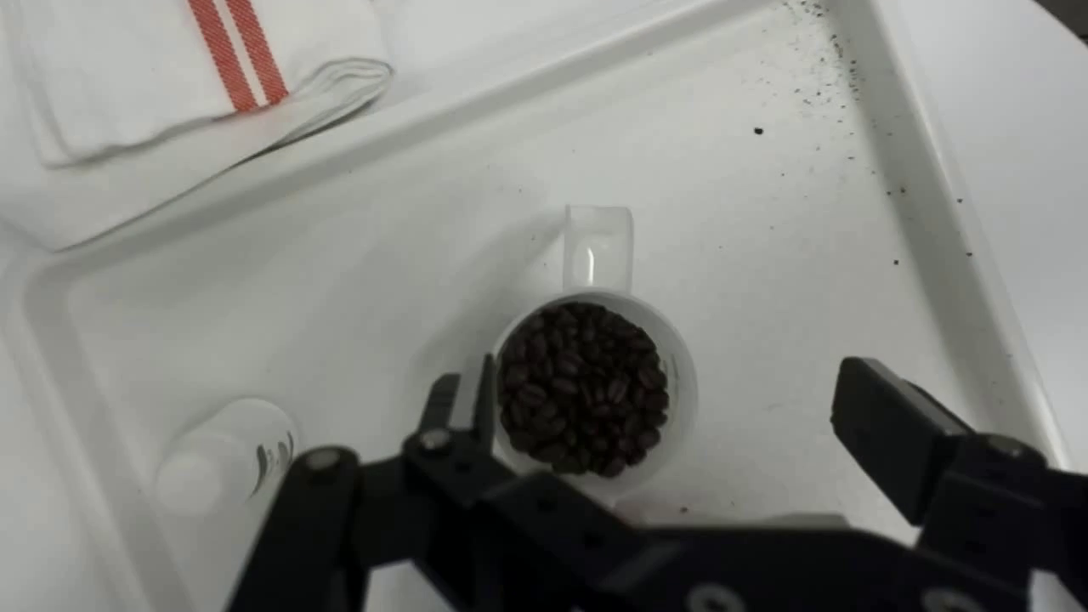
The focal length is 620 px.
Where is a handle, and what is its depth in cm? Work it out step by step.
Location: (597, 246)
Opposite edges: (564, 248), (633, 251)
Apparent size = √((633 - 564)² + (251 - 248)²) = 69 px
Actual size ≈ 3.6 cm
Distance from the camera = focal length · actual size / apparent size = 620 · 3.6 / 69 = 32.3 cm
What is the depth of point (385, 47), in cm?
29.5
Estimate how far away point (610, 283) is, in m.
0.322
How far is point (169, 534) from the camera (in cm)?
31.4
